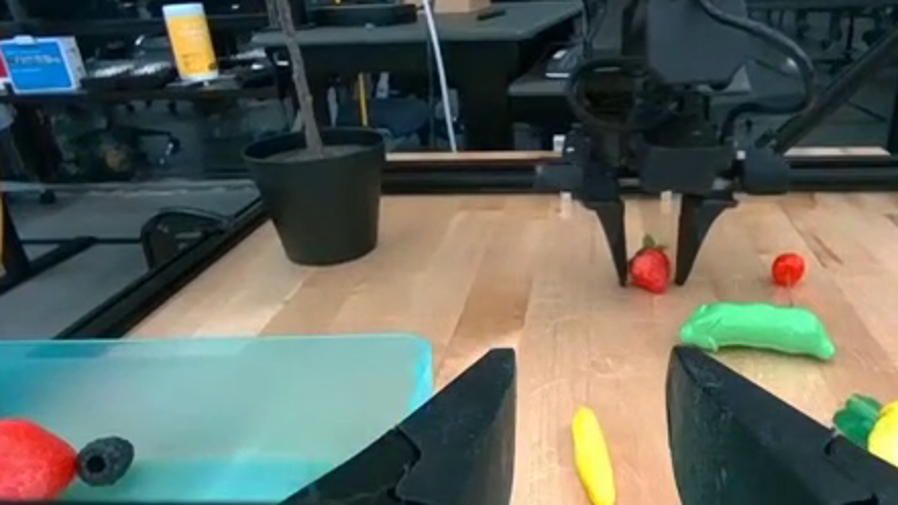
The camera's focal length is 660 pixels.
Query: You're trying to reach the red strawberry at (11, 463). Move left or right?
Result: Left.
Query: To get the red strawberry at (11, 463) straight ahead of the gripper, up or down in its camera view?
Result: Down.
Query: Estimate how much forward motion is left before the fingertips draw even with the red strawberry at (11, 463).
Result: 14.6 cm.
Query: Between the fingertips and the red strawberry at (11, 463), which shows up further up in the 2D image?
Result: The fingertips.
